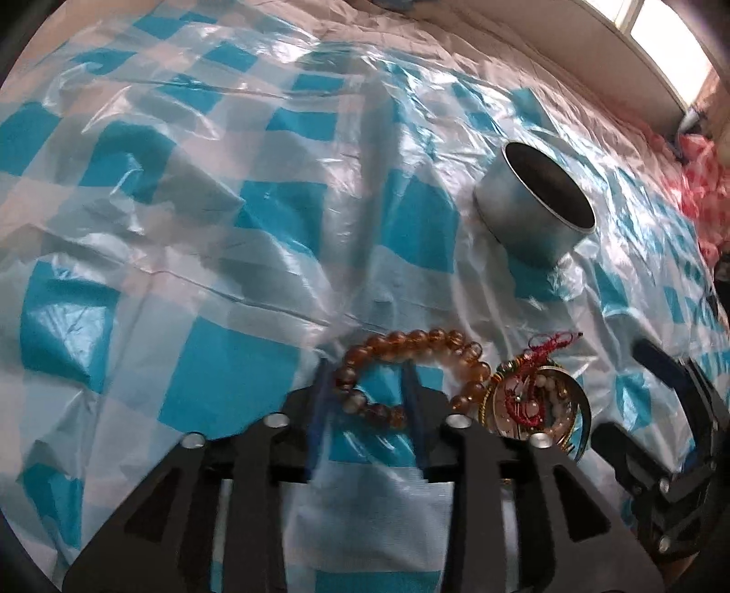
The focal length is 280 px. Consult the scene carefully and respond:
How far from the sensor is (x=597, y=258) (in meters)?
0.204

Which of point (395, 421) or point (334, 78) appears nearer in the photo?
point (395, 421)

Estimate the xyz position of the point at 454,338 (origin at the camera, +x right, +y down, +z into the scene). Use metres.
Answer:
(0.047, 0.021, 0.139)

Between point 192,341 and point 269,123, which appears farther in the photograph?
point 269,123

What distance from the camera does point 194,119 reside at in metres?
0.153

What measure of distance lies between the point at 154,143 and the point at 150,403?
0.473 feet

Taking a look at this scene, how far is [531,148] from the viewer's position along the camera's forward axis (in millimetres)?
186

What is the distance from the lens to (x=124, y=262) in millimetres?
106

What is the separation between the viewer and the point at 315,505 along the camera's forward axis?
9.2 centimetres

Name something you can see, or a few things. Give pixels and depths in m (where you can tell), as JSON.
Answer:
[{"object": "amber bead bracelet", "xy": [417, 338]}, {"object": "round metal tin", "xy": [534, 210], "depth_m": 0.153}]

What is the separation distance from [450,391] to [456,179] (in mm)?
162

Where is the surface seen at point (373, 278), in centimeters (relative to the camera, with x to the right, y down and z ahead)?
(0.5, -0.9, 13.8)

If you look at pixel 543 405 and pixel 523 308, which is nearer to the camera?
pixel 543 405

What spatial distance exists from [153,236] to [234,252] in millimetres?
51

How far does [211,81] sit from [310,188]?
17.3cm

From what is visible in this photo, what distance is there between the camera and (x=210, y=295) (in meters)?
0.125

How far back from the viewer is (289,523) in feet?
0.279

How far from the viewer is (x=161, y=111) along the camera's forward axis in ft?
0.424
